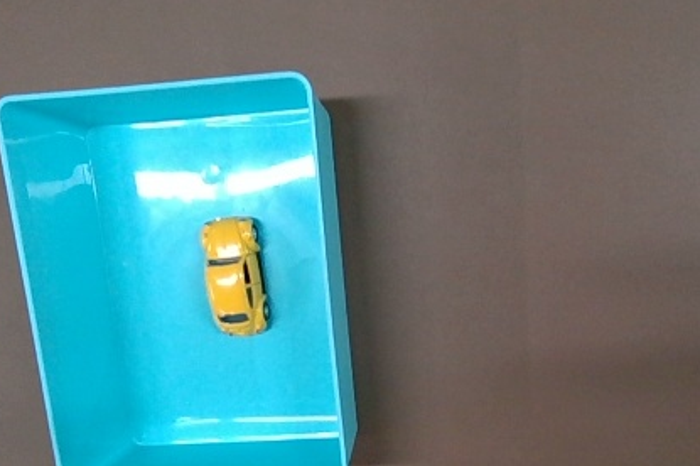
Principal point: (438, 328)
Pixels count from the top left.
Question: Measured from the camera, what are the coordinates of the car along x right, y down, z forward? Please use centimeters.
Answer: -17.4, -4.6, 55.9

